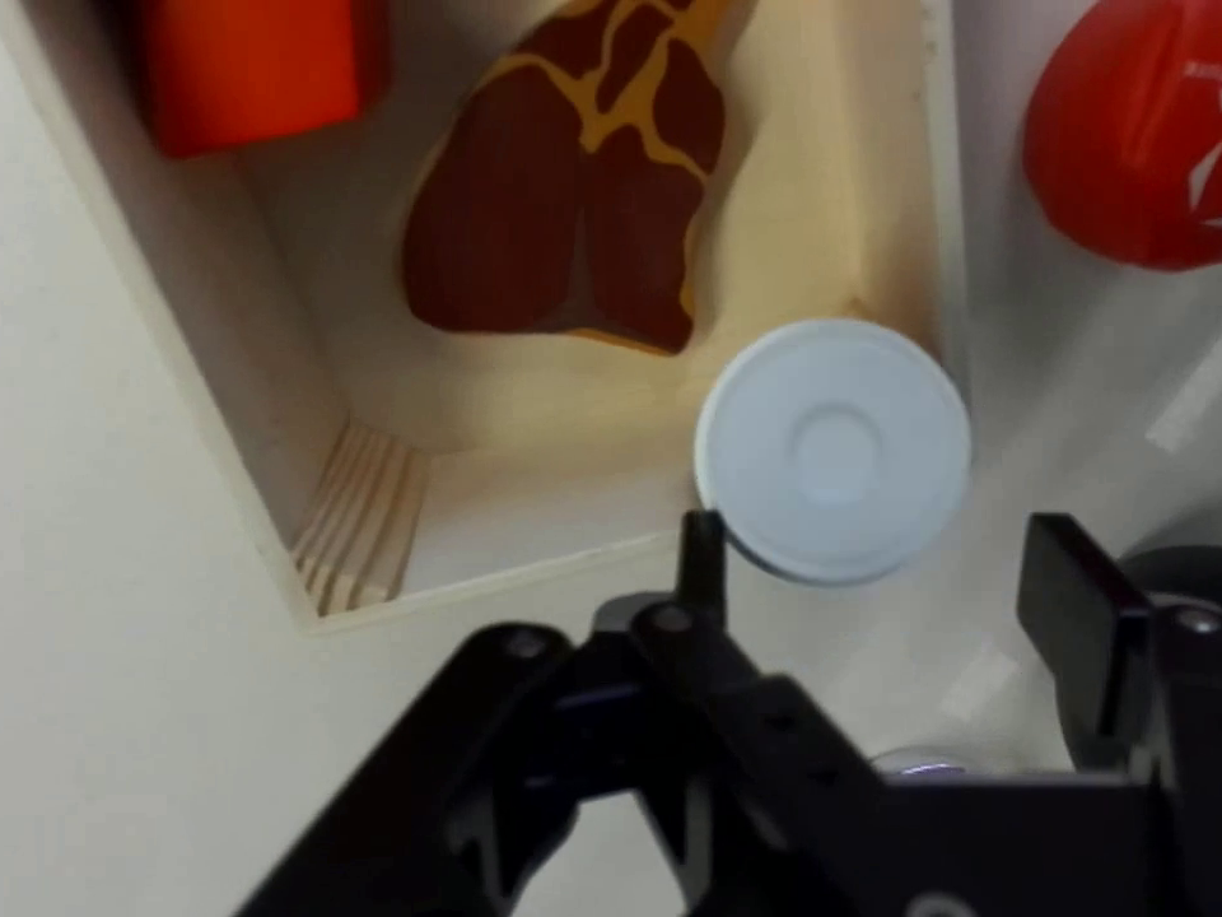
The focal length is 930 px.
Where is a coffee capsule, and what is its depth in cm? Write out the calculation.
Position in the image: (834, 452)
Opposite edges: (742, 352), (921, 551)
Size in pixels = √((921 - 742)² + (551 - 352)²) = 268 px
Actual size ≈ 4.7 cm
Distance from the camera = focal length · actual size / size in pixels = 930 · 4.7 / 268 = 16.3 cm
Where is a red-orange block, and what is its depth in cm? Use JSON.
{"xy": [265, 70], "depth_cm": 15.2}
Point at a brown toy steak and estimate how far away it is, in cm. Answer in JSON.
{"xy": [569, 204], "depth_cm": 19.6}
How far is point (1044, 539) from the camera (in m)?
0.159
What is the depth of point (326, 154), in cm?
19.4
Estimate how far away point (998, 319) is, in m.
0.235
